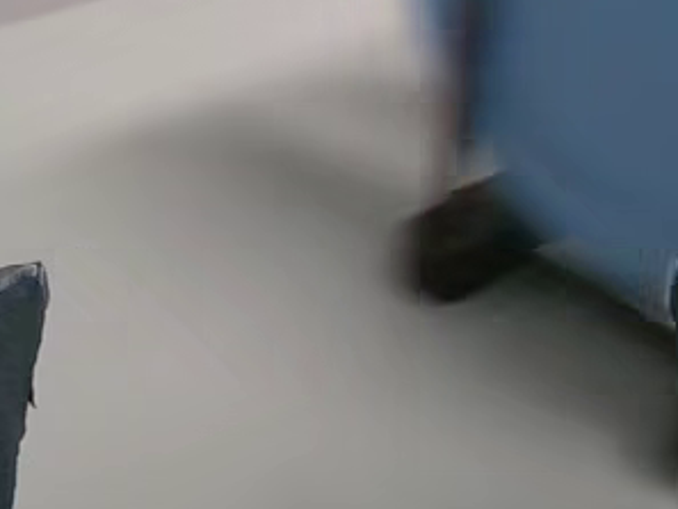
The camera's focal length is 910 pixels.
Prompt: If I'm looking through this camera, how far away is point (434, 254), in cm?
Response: Depth: 25.6 centimetres.

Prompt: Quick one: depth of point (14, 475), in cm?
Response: It's 9.0 centimetres away.

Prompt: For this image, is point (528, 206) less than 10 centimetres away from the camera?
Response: no

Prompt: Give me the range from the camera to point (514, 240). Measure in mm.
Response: 268 millimetres from the camera.

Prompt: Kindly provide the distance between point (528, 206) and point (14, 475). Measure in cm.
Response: Best guess: 18.4 centimetres.

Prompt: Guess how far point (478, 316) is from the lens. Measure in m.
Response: 0.259 metres, roughly.

